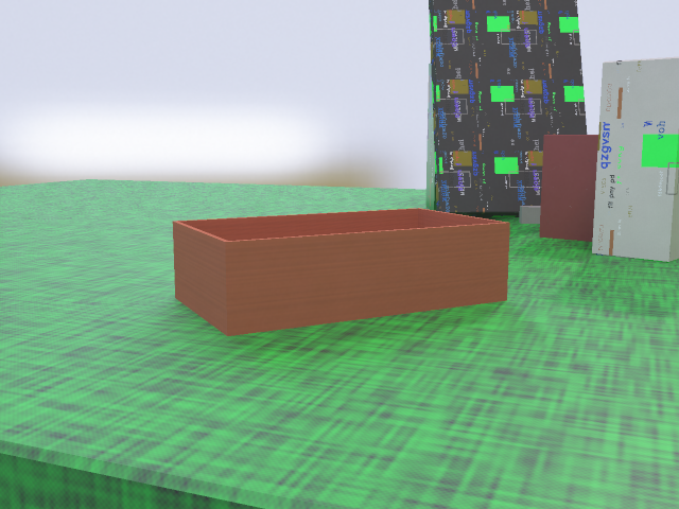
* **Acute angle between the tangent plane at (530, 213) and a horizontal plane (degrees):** 90
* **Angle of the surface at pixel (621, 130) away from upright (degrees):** 0
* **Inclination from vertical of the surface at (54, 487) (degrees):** 0
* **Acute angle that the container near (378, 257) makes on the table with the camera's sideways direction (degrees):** 27
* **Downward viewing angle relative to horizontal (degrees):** 9
